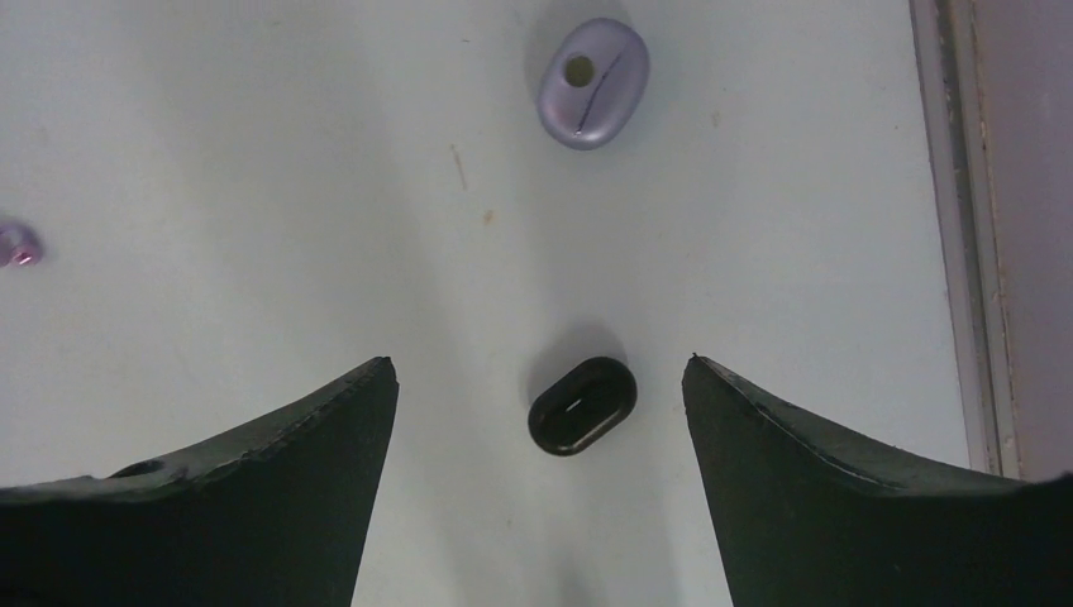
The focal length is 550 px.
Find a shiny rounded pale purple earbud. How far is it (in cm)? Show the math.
Position in the image: (20, 245)
Opposite edges: (21, 223), (21, 264)
Apparent span = 264 - 223 = 41 px
Real span ~ 2.4 cm
Distance from the camera = focal length * real span / apparent span = 550 * 2.4 / 41 = 32.2 cm
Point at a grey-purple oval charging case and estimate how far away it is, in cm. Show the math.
Position in the image: (590, 94)
Opposite edges: (550, 62), (636, 105)
Apparent span = sqrt((636 - 550)**2 + (105 - 62)**2) = 96 px
Real span ~ 4.7 cm
Distance from the camera = focal length * real span / apparent span = 550 * 4.7 / 96 = 26.9 cm
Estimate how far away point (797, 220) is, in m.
0.29
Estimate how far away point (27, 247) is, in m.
0.32
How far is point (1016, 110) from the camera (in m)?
0.28
